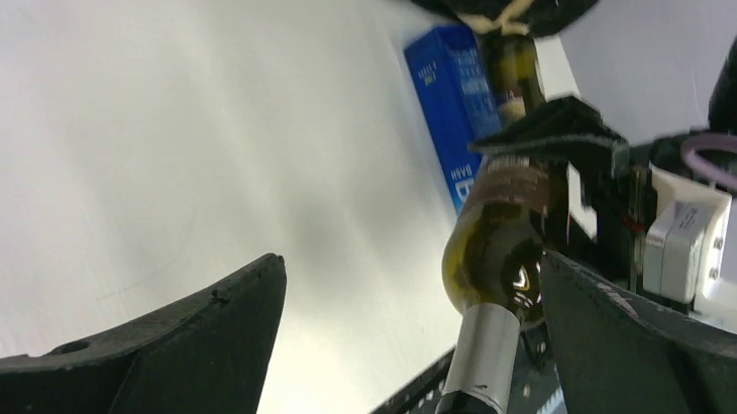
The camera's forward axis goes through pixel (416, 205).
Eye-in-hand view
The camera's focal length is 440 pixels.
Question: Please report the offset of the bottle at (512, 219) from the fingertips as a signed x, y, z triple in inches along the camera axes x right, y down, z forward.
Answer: (2.2, -0.4, 3.9)

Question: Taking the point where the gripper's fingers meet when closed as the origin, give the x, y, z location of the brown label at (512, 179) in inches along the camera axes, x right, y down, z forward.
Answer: (2.5, -1.4, 5.2)

